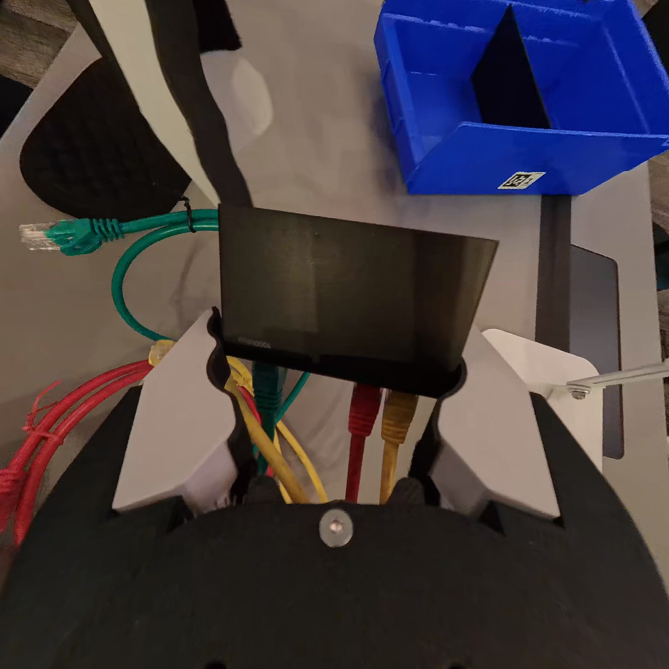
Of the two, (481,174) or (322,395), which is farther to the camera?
(481,174)

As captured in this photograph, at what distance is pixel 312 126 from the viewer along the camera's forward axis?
0.330 metres

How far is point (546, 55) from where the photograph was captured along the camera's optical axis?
0.380 meters

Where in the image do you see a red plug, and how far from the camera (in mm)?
(363, 409), 112 mm

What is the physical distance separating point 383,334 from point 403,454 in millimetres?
217

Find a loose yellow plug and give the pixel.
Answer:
(161, 351)

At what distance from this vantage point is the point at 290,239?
8.7 centimetres

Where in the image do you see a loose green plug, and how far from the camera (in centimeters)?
(54, 235), 13.8 centimeters

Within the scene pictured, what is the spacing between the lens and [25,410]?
0.220 meters

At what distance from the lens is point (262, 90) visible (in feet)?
0.426

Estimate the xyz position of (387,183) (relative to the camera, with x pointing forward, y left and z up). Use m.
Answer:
(0.334, -0.064, 0.180)

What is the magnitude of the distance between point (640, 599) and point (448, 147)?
30.8 centimetres

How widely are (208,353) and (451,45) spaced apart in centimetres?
48.6

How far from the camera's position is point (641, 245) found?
1.292ft

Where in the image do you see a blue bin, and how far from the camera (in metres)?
[507, 152], 0.275 metres

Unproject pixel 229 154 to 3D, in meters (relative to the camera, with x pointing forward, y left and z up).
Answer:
(0.110, 0.041, 0.071)

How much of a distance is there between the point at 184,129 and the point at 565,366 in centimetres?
40.2

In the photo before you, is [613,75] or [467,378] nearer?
[467,378]

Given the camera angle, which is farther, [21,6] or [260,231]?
[21,6]

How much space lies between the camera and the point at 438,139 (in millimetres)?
359

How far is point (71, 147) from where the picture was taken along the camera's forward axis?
0.824 ft

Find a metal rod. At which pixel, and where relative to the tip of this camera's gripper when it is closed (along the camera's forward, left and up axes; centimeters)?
[627,376], offset (8.1, -24.3, -5.0)

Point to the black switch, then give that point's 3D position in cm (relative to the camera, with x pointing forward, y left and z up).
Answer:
[344, 289], at (9.0, -0.3, 1.4)
